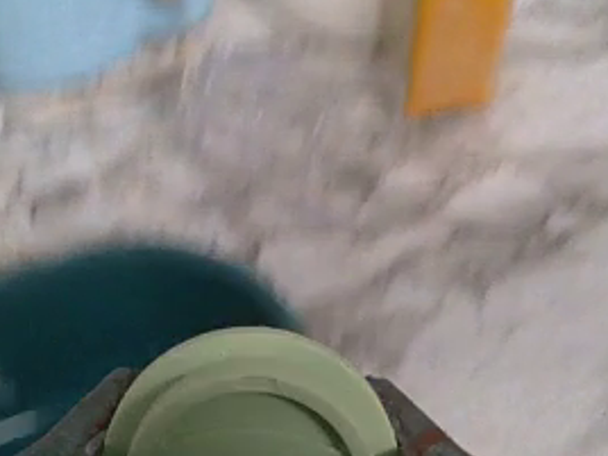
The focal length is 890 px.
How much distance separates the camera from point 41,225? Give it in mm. 355
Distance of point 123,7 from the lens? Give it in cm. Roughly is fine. 39
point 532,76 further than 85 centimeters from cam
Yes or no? No.
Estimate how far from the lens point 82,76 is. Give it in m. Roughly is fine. 0.39
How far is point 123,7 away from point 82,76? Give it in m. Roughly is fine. 0.03
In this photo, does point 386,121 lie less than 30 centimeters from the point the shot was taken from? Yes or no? No.
